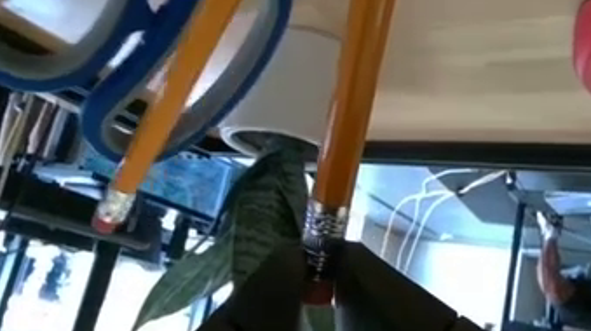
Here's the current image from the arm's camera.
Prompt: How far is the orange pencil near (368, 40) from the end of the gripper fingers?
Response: Roughly 4.3 centimetres.

